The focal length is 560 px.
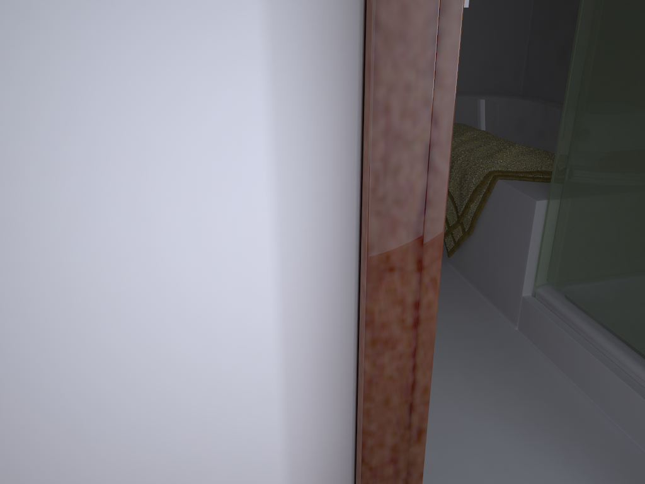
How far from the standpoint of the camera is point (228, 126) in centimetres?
50

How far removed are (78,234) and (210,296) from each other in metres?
0.14

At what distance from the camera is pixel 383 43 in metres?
0.45

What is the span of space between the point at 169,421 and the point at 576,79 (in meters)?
1.41

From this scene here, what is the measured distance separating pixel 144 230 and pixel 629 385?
1325mm

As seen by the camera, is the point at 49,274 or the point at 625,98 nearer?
the point at 49,274

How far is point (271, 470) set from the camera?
674 millimetres

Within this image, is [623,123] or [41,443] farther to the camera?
[623,123]

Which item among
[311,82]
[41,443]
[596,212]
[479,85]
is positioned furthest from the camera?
[479,85]

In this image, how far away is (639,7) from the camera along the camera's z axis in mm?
1310

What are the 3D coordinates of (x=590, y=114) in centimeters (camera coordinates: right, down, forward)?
(72, -34, 150)

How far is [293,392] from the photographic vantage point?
637 mm

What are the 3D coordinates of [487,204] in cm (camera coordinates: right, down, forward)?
(58, -13, 196)

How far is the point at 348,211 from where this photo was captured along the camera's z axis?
0.56 meters

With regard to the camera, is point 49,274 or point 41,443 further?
point 41,443

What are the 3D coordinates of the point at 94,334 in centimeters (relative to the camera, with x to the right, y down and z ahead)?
(-22, 9, 55)

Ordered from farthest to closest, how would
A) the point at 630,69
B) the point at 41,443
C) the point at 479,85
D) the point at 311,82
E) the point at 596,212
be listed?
the point at 479,85 > the point at 596,212 > the point at 630,69 > the point at 41,443 > the point at 311,82

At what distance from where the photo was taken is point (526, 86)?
3411 mm

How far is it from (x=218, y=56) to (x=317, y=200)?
0.16m

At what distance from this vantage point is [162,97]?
48cm

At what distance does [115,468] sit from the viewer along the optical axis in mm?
619

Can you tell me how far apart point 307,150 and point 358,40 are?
0.11m

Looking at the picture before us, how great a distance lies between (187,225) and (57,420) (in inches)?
9.9
